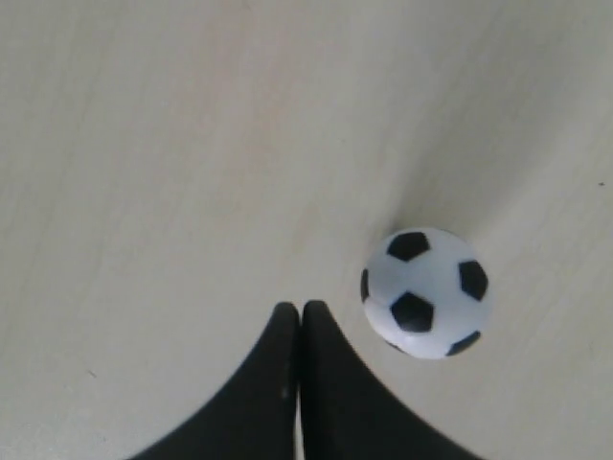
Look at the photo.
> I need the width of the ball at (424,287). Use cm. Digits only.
3.1
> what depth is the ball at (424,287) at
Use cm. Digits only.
11.3
